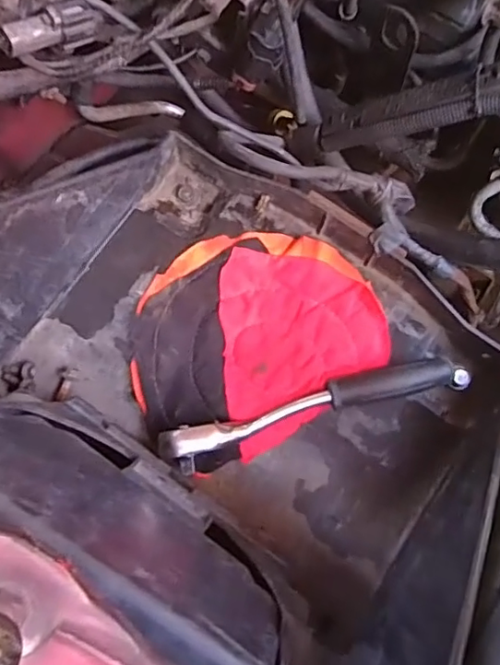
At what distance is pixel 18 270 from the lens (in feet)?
1.185

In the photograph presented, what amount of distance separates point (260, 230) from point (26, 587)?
291mm

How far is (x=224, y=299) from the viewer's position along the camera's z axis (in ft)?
1.357

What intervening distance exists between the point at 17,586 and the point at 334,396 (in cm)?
23.2

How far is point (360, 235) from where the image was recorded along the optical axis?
397 mm

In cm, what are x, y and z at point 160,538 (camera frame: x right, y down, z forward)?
(-4.1, 9.7, 28.8)

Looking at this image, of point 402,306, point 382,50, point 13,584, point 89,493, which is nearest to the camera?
point 13,584

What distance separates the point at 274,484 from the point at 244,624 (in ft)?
0.493

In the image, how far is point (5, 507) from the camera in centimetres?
23.0

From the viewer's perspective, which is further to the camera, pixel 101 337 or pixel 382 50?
pixel 382 50

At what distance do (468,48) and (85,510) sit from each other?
493 millimetres

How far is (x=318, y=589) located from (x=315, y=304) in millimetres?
192

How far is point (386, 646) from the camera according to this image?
32.4 centimetres

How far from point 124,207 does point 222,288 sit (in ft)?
0.316

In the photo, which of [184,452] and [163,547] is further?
[184,452]

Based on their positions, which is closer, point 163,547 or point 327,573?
point 163,547

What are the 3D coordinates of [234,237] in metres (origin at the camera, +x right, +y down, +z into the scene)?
(-0.011, -0.073, 0.426)

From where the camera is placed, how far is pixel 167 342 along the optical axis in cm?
41.3

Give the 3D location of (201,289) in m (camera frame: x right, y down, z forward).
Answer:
(-0.035, -0.033, 0.420)

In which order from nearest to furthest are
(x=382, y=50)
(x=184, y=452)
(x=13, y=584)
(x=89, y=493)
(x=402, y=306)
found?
(x=13, y=584)
(x=89, y=493)
(x=184, y=452)
(x=402, y=306)
(x=382, y=50)

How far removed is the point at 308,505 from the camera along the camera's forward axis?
1.314ft

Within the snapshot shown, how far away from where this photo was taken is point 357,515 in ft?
1.306

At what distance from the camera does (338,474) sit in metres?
0.401
